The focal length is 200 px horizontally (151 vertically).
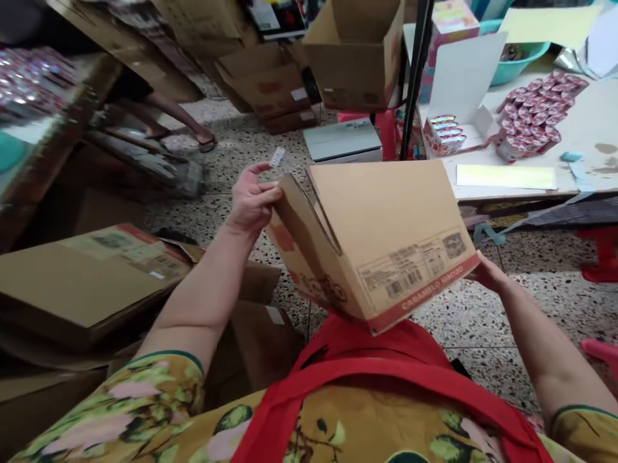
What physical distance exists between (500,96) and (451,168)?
0.477m

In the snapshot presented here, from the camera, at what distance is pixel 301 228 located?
0.327 metres

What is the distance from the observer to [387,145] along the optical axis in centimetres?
115.8

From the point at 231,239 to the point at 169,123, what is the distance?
2070 mm

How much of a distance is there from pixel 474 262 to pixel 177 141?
2330 millimetres

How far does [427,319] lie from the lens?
0.971 meters

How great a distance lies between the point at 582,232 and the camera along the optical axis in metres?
0.700

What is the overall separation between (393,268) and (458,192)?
0.475 meters

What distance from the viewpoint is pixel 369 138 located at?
84.7 centimetres

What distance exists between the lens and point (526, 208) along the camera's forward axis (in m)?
0.557

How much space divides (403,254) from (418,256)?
0.037 meters

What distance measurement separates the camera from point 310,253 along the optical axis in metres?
0.342

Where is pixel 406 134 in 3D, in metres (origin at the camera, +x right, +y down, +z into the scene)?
(0.457, -0.614, 0.871)

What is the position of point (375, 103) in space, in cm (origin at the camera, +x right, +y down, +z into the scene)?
(29.7, -77.1, 86.8)

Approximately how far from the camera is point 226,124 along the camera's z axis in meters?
1.851

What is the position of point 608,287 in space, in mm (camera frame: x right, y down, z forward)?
(1576, 410, 659)

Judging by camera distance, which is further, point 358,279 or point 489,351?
point 489,351

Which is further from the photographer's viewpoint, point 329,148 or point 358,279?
point 329,148

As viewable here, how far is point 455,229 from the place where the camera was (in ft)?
1.138

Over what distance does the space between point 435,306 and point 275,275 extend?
0.941 m
